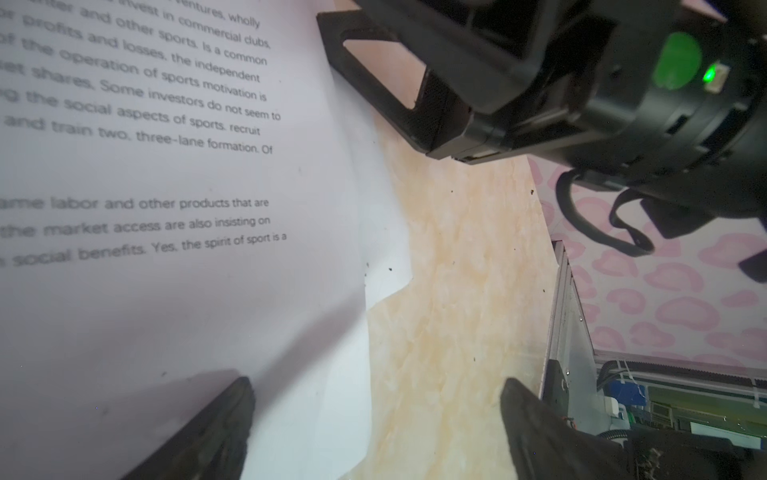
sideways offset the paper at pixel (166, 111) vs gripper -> left: 6.8 cm
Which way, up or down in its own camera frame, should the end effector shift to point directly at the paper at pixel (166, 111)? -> up
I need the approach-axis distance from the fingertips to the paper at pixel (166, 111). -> 3.8 cm
